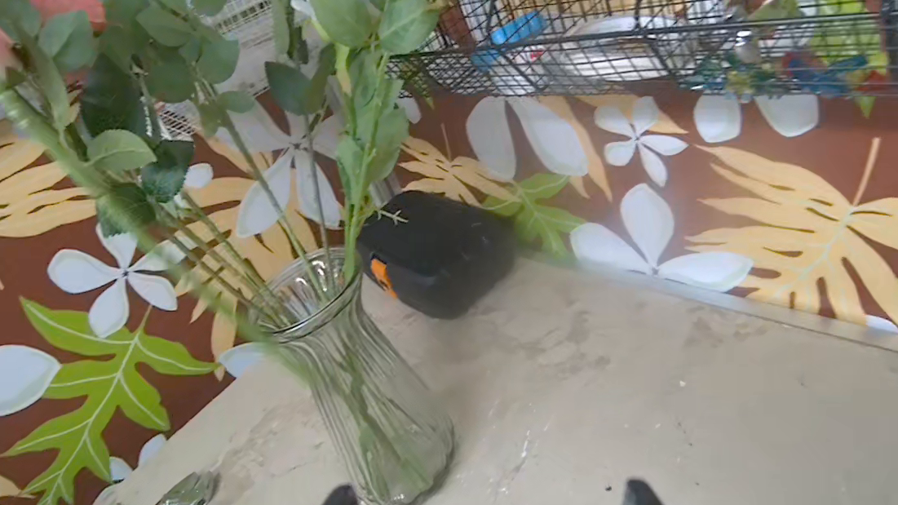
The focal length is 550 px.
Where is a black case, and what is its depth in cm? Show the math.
Location: (435, 250)
Edge pixels: (410, 306), (457, 201)
Size in pixels = sqrt((457 - 410)**2 + (306 - 201)**2) = 115 px
Actual size ~ 15.1 cm
Depth = focal length * actual size / size in pixels = 550 * 15.1 / 115 = 72.2 cm
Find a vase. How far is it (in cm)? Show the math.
Location: (392, 433)
Edge pixels: (292, 264), (426, 495)
Size in pixels = sqrt((426 - 292)**2 + (495 - 264)**2) = 267 px
Actual size ~ 22.2 cm
Depth = focal length * actual size / size in pixels = 550 * 22.2 / 267 = 45.7 cm
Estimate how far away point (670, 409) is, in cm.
48.4
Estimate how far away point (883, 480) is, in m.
0.384
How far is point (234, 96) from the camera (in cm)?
46.0
